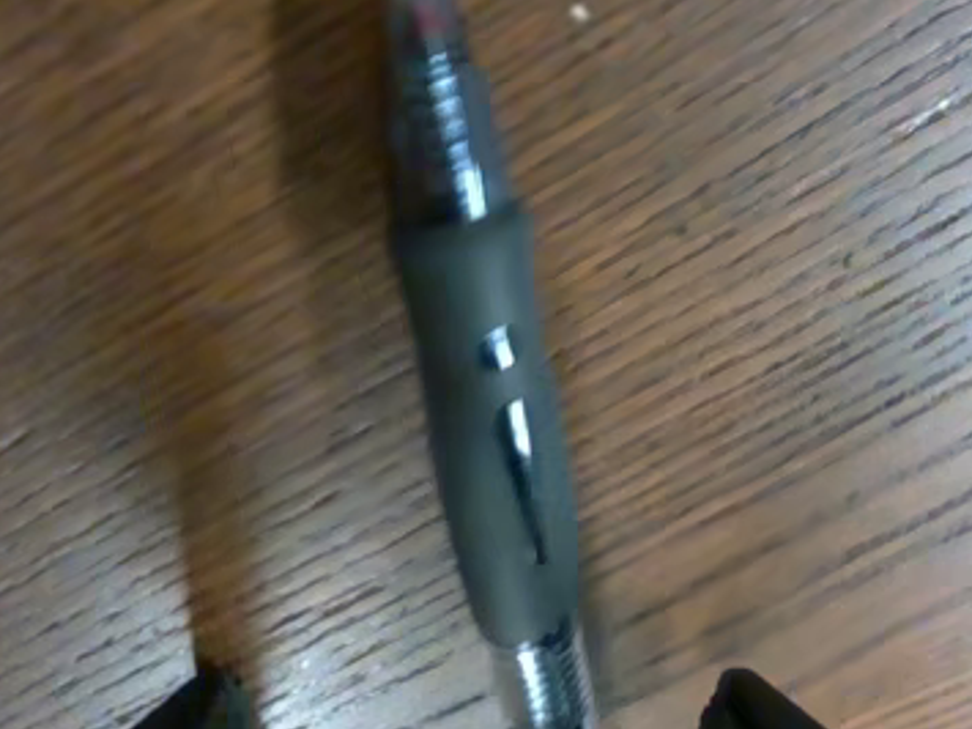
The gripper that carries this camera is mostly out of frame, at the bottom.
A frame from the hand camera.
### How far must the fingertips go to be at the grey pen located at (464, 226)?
About 5.4cm straight-line.

